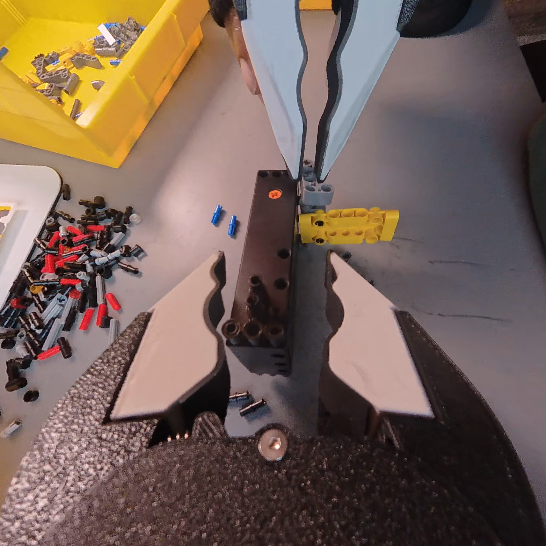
<question>Compute the depth of pixel (284, 131) in camera coordinates. No need to be exact.</question>
<answer>approx. 5in</answer>
<question>What distance separates pixel (149, 196) from the camera? No need to be exact.</question>
<answer>approx. 9in</answer>
<question>Order pixel (24, 87) and pixel (267, 313) by distance to the camera: which is closest?</question>
<answer>pixel (267, 313)</answer>
<question>Straight-line distance, pixel (149, 196) to pixel (24, 87)? No need to be exact.</question>
<answer>approx. 4in</answer>
